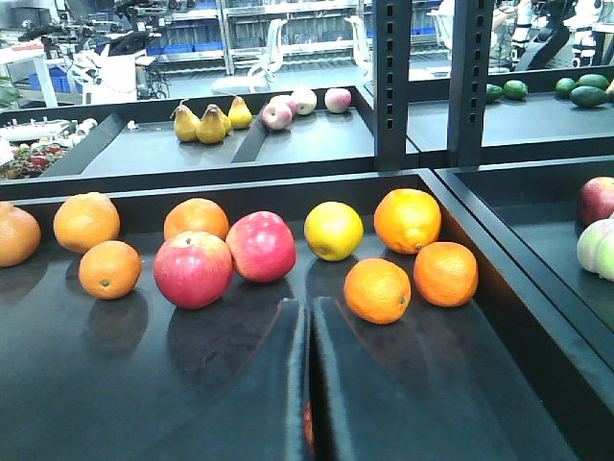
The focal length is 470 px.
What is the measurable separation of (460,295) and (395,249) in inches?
5.94

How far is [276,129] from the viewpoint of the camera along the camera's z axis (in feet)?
4.439

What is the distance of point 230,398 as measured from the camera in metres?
0.074

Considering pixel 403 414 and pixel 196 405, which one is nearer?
pixel 403 414

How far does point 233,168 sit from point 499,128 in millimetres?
744

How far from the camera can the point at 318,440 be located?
99mm

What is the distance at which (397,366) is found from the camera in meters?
0.494

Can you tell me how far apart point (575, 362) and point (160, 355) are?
41.0 centimetres

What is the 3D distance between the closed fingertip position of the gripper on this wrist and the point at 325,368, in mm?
36

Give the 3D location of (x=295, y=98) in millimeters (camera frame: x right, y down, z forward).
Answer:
(-39, -377, 1482)

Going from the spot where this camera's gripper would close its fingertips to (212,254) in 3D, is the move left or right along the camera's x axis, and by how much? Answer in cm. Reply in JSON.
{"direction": "left", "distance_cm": 11.9}

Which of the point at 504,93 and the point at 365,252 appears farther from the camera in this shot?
the point at 504,93

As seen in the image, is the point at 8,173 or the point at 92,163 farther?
the point at 92,163

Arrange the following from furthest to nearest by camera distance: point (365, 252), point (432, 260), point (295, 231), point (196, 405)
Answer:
point (295, 231) → point (365, 252) → point (432, 260) → point (196, 405)

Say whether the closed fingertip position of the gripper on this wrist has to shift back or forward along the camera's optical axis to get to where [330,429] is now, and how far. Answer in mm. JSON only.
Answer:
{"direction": "back", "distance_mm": 50}

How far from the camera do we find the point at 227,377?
19.45 inches

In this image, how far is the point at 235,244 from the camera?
2.026ft

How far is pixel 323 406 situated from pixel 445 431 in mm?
26

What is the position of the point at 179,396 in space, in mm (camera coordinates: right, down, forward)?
(-128, 178, 476)

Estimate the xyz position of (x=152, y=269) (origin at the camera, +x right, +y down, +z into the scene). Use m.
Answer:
(-0.232, 0.076, 0.707)

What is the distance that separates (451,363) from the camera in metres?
0.493

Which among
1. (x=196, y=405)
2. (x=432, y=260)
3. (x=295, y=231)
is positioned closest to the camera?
(x=196, y=405)

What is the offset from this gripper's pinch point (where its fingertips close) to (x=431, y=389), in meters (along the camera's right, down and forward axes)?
(0.120, 0.136, 0.342)

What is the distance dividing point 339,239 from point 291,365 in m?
0.574

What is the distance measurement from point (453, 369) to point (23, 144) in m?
1.343

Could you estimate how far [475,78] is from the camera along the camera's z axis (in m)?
0.765

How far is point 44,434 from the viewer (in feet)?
1.459
